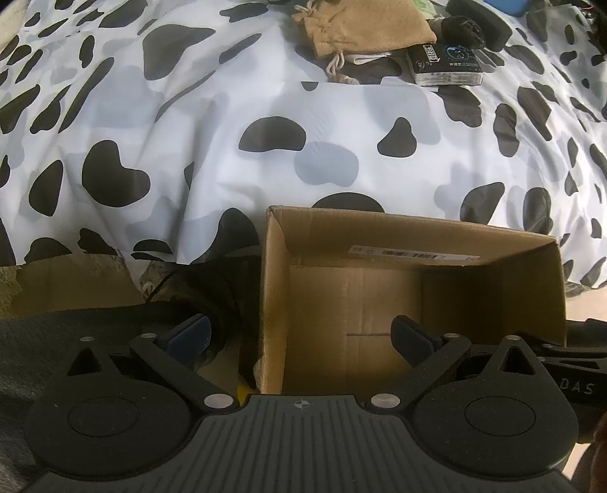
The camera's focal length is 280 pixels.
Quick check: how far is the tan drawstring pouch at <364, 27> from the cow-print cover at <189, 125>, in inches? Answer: 7.6 inches
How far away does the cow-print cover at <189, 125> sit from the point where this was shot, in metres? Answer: 0.185 metres
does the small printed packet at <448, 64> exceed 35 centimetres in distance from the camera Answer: no
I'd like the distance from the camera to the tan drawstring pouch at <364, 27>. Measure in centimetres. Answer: 20.6 centimetres
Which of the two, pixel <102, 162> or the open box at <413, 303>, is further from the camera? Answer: the open box at <413, 303>
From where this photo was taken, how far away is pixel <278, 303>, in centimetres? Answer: 19.1 centimetres
